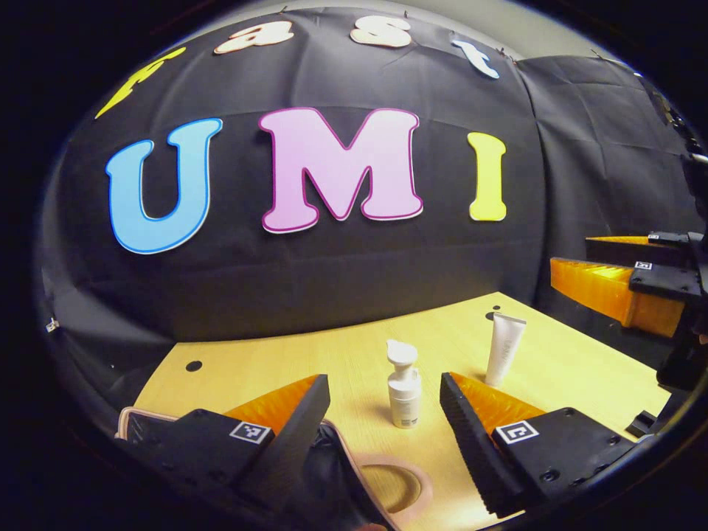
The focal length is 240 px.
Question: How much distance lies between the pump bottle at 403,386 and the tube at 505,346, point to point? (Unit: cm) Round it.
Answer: About 19 centimeters.

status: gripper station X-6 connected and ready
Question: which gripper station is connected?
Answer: gripper station X-6 is connected.

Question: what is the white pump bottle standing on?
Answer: it's standing on the light wooden table.

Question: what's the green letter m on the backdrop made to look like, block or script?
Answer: the m is actually pink rather than green, and it's a chunky block style letter.

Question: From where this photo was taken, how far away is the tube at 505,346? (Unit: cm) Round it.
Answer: About 31 centimeters.

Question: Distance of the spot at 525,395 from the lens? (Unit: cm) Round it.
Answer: About 28 centimeters.

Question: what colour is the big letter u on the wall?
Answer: the big u is light blue with a darker blue edge.

